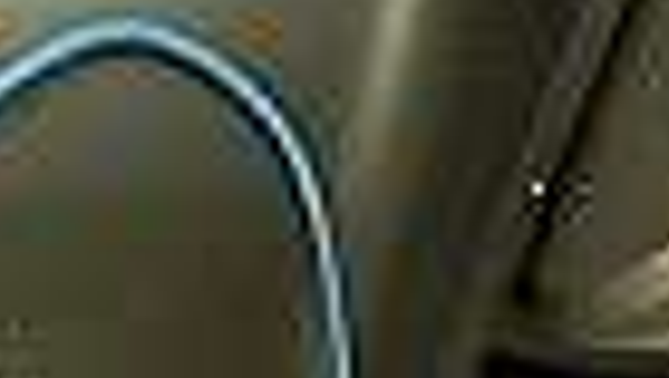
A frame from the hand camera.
The distance between the camera and pixel column 208, row 33 comes out to 0.205 m.
Pixel column 208, row 33 and pixel column 198, row 24 are 0.003 m apart.
Looking through the camera, pixel column 72, row 363 is about 0.203 m away.
The image puts pixel column 441, row 82 at a depth of 0.225 m.
Seen from the camera, pixel column 72, row 111 lies at a depth of 0.194 m.
The camera sees pixel column 198, row 24 at a depth of 0.204 m.
From the viewpoint of this photo, pixel column 208, row 101 is 0.206 m away.
From the look of it, pixel column 392, row 24 is 0.222 m from the camera.
